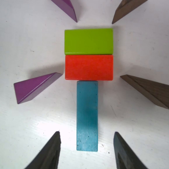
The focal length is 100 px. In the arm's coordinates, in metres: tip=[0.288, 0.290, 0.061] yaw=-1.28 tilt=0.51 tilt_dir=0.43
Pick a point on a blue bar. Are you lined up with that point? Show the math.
Blue bar: pixel (87, 108)
Spot straight below the gripper: (87, 122)
Error right in the picture ≈ 0.000 m
Error up in the picture ≈ 0.018 m
Picture right, in the arm's axes = (cos(yaw), sin(yaw)) = (cos(-1.28), sin(-1.28)) = (0.287, -0.958)
Picture up, in the arm's axes = (-sin(yaw), cos(yaw)) = (0.958, 0.287)
Move = error right * picture right + error up * picture up = 0.000 * (0.287, -0.958) + 0.018 * (0.958, 0.287) = (0.017, 0.005) m
Target = tip + move = (0.288, 0.290) + (0.017, 0.005) = (0.305, 0.295) m
Distance to move = sqrt(0.017^2 + 0.005^2) = 0.018 m
Lined up (within 0.02 m)? 0.018 < 0.02, so yes
